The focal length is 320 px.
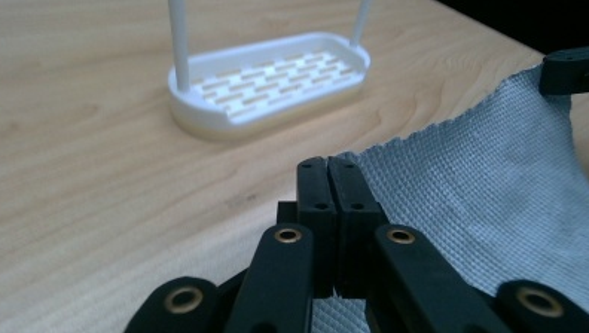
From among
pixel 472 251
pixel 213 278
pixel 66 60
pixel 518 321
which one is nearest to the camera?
pixel 518 321

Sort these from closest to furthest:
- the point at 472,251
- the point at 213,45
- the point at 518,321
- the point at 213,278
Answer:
1. the point at 518,321
2. the point at 213,278
3. the point at 472,251
4. the point at 213,45

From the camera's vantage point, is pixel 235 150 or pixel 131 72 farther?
pixel 131 72

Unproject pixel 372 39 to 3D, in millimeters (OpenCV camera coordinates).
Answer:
(88, -144, 364)

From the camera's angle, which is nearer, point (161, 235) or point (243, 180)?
point (161, 235)

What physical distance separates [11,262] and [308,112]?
189mm

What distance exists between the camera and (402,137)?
249 mm

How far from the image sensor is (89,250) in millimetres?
148

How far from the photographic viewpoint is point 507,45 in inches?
17.18

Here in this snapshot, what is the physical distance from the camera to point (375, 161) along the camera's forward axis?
0.166m

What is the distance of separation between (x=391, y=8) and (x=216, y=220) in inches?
16.33

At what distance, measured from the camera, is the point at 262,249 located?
67 millimetres

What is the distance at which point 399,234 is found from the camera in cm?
7.3

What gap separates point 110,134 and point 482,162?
22.4 cm

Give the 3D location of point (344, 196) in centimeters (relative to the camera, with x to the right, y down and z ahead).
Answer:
(1.3, 0.8, 8.5)

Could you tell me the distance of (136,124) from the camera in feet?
0.680

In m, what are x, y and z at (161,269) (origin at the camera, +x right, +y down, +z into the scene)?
(-0.061, 0.048, 0.148)

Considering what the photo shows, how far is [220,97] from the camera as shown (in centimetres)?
21.7

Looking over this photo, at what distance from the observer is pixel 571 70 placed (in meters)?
0.199

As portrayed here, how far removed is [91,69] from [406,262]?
0.261 m

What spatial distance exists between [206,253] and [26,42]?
22.8 centimetres

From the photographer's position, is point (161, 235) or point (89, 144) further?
point (89, 144)

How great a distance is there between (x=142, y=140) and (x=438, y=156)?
17.5cm
